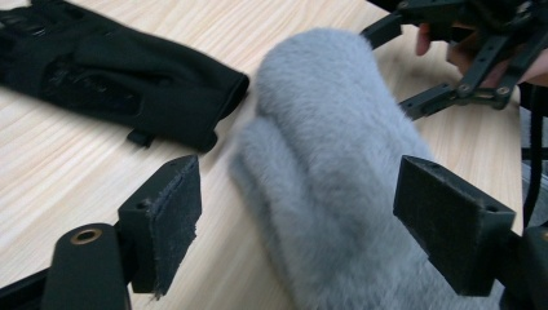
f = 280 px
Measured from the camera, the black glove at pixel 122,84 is 189 mm away.
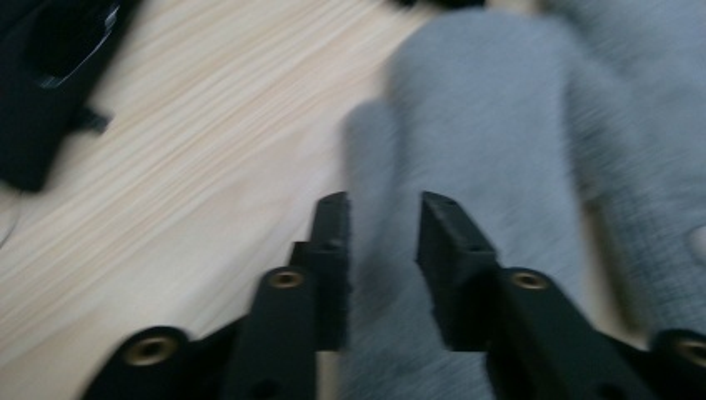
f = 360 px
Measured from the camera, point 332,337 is 81 mm away.
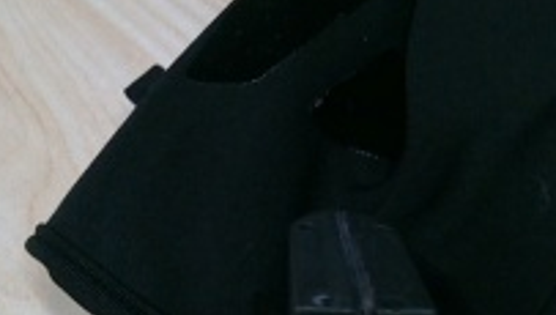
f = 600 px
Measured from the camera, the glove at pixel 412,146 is 105 mm away.
